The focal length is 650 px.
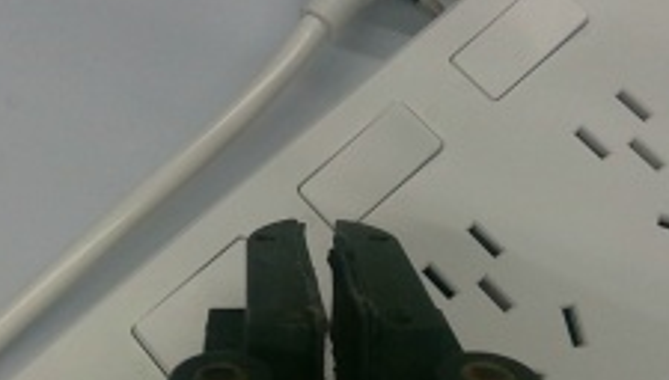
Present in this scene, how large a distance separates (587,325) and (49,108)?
136 mm

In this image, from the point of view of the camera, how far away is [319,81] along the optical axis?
0.168 meters

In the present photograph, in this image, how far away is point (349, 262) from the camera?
0.089m

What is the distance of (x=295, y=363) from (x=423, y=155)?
70 millimetres

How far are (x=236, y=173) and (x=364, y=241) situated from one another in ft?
0.238

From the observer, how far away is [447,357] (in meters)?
0.074

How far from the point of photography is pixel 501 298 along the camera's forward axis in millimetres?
129

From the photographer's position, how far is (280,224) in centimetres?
11.6

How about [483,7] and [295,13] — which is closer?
[483,7]

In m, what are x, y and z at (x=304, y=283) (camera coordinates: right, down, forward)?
(-0.004, 0.012, 0.085)

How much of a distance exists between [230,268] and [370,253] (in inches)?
1.77

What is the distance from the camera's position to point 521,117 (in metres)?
0.140

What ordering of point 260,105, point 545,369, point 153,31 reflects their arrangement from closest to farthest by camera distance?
point 545,369
point 260,105
point 153,31

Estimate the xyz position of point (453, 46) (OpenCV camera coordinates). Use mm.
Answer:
(25, -31, 145)

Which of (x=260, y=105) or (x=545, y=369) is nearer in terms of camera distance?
(x=545, y=369)

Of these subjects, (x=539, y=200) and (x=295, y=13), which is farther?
(x=295, y=13)

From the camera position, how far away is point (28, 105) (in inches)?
6.42

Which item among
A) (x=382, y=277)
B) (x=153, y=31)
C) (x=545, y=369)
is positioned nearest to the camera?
(x=382, y=277)

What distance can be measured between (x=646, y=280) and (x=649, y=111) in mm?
36

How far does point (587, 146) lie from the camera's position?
0.456ft

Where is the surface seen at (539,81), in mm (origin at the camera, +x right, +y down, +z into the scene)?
(42, -22, 143)

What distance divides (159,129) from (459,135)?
0.075m

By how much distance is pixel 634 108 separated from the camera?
0.142 m
